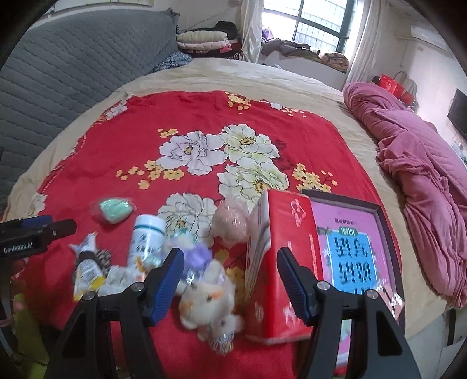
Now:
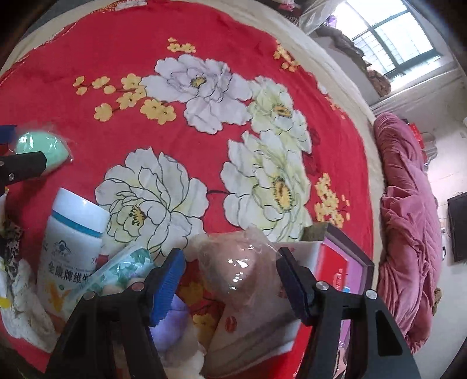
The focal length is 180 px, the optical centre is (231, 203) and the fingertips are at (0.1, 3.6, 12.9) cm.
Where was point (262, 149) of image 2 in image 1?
[240, 170]
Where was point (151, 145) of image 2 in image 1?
[177, 191]
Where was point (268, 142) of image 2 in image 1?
[244, 165]
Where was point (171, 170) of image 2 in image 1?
[192, 199]
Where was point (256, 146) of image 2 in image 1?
[236, 170]
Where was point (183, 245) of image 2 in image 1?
[208, 229]
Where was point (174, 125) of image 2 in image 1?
[185, 178]
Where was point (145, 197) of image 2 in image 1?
[182, 214]
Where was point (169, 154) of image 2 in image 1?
[188, 192]
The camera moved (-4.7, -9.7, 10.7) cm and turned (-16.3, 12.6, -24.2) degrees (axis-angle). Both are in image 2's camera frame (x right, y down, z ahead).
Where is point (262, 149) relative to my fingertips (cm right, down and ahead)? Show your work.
In image 1: (240, 170)
Lens distortion: small
Corrected for the turn = (240, 170) rotated by (16.3, -12.6, 24.2) degrees = (226, 113)
Disparity in x = 226 − 262 = -36 px
Pixels from centre = 226 − 231 = -5 px
Depth = (focal length × move right − pixels from centre × move ahead) / disparity = (180 × (-4.7) − (-5) × 10.7) / (-36) = (-846 − (-53.5)) / (-36) = -792.5 / (-36) = 22.0 cm
Right of the camera ≈ 3.9 cm
Down from the camera ≈ -7.0 cm
Offset = (right, down, depth) − fingertips = (3.9, -7.0, 22.0) − (0.1, 3.6, 12.9) = (3.8, -10.6, 9.1) cm
Between the fingers? no
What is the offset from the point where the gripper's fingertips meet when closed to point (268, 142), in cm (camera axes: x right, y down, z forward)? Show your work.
In image 1: (244, 165)
Lens distortion: small
Corrected for the turn = (244, 165) rotated by (16.3, -12.6, 24.2) degrees = (232, 109)
Disparity in x = 232 − 268 = -36 px
Pixels from centre = 232 − 231 = 1 px
Depth = (focal length × move right − pixels from centre × move ahead) / disparity = (180 × (-4.7) − 1 × 10.7) / (-36) = (-846 − 10.7) / (-36) = -856.7 / (-36) = 23.8 cm
Right of the camera ≈ 5.1 cm
Down from the camera ≈ -8.6 cm
Offset = (right, down, depth) − fingertips = (5.1, -8.6, 23.8) − (0.1, 3.6, 12.9) = (5.0, -12.2, 10.9) cm
Between the fingers? no
